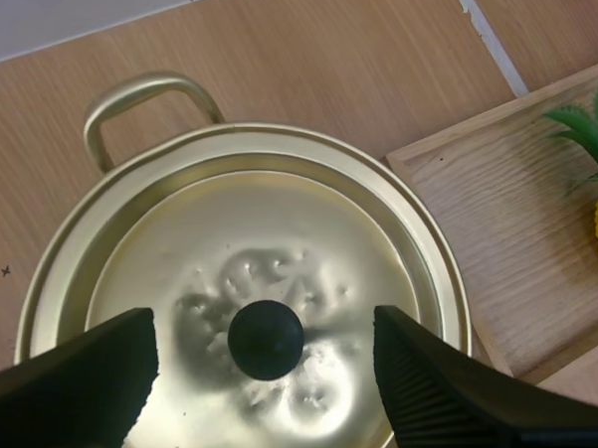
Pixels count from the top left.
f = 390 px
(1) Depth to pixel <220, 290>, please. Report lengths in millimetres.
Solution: 147 millimeters.
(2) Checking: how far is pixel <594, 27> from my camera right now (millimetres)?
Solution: 292 millimeters.
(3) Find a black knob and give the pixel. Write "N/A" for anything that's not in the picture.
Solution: <266, 338>
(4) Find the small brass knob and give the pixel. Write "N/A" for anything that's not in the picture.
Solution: N/A
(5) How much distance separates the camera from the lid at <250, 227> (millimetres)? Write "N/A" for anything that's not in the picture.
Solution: 155 millimeters.
